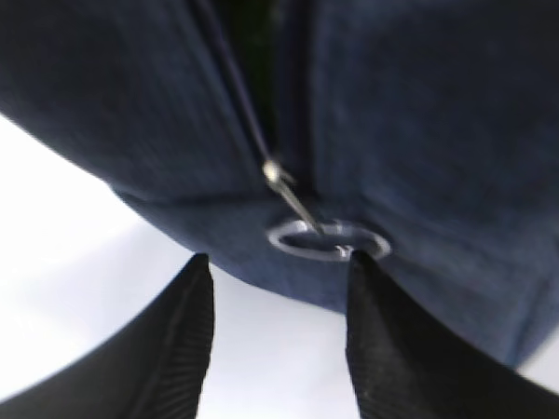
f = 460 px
**Question:** Does pixel <34, 199> fall at a range of less than 50 cm from the camera?
**Answer:** Yep

**Question:** Please report the distance between the lens and pixel <341, 342>.
**Answer:** Pixel <341, 342> sits about 18.9 cm away.

**Question:** From the camera's point of view, which is nearer: pixel <557, 373> or pixel <35, 232>?
**Answer:** It's pixel <557, 373>.

**Question:** Would pixel <17, 260> be more than 54 cm from the camera in this shot?
**Answer:** Nope

